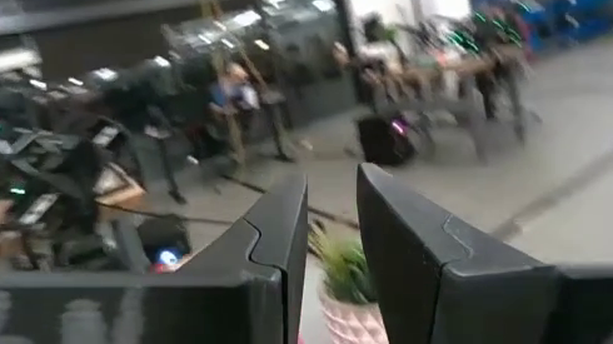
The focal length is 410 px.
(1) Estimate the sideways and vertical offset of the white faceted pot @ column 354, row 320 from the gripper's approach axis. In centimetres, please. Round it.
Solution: right 4 cm, down 27 cm
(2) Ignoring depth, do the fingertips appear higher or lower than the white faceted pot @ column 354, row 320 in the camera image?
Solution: higher
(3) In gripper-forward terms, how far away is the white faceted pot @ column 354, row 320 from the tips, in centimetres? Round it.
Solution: 21 cm
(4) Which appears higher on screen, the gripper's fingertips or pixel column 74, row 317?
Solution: the gripper's fingertips
